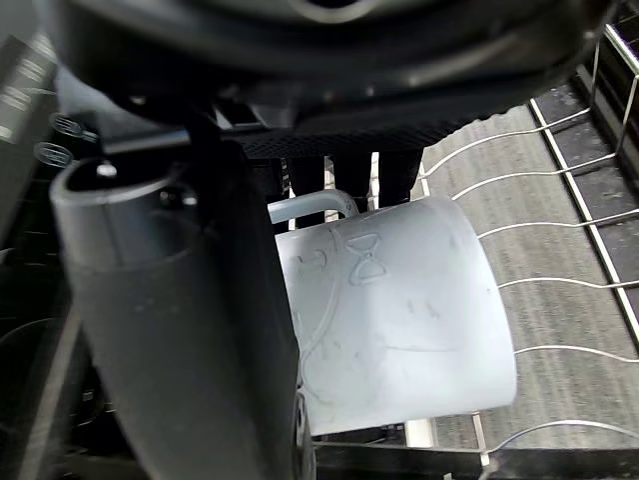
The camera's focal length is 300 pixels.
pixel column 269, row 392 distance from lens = 0.06 meters.
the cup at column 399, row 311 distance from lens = 0.09 meters.
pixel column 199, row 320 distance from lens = 0.05 meters.
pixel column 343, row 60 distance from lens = 0.05 meters.
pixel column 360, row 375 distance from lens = 0.08 meters.
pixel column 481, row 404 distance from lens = 0.08 meters.
